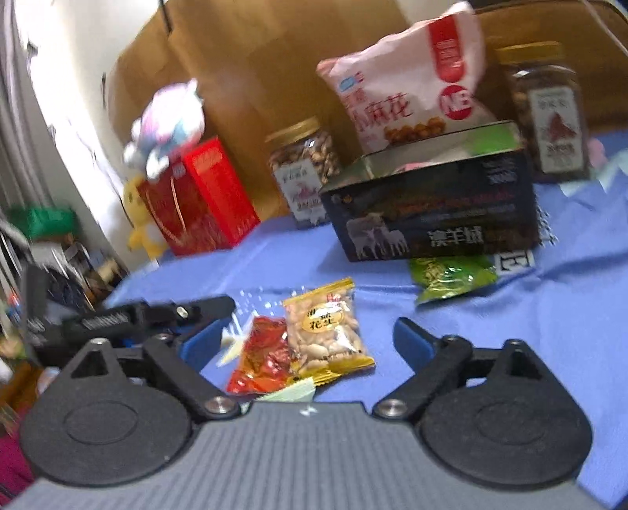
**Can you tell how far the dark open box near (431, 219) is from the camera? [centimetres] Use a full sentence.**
From the lens, the dark open box near (431, 219) is about 22.5 centimetres away.

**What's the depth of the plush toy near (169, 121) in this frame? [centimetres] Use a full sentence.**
Seen from the camera, the plush toy near (169, 121) lies at a depth of 42.1 centimetres.

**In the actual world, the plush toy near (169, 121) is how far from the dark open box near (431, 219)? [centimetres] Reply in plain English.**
Straight-line distance, the plush toy near (169, 121) to the dark open box near (431, 219): 43.5 centimetres.

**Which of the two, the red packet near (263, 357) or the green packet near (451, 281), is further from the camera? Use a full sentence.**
Given the red packet near (263, 357) and the green packet near (451, 281), the farther one from the lens is the red packet.

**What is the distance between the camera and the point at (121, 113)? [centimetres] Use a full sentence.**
The image puts the point at (121, 113) at a depth of 60.1 centimetres.

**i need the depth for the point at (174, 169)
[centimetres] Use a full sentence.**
The scene depth at the point at (174, 169) is 46.0 centimetres.

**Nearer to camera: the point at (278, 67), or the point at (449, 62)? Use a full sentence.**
In the comparison between the point at (278, 67) and the point at (449, 62), the closer to the camera is the point at (449, 62).

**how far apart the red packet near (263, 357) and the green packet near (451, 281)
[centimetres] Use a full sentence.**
From the red packet near (263, 357) to the green packet near (451, 281) it is 15.4 centimetres.

